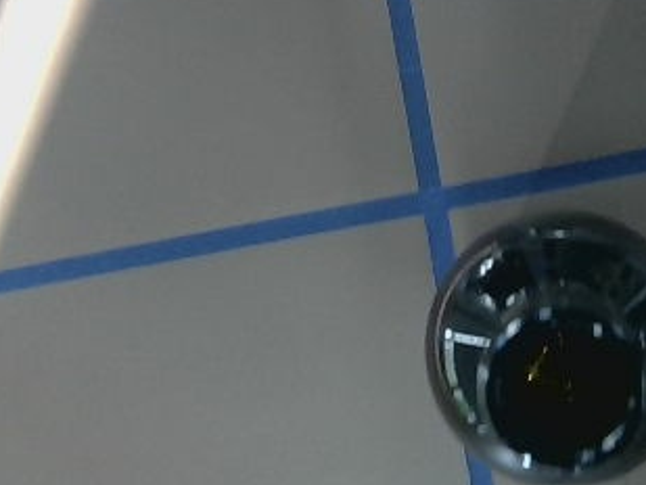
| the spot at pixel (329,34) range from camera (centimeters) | 42.0 |
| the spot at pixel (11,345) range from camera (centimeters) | 45.0 |
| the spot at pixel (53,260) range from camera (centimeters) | 44.7 |
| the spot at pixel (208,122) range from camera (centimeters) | 43.2 |
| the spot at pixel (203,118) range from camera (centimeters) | 43.2 |
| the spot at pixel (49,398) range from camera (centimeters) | 44.5 |
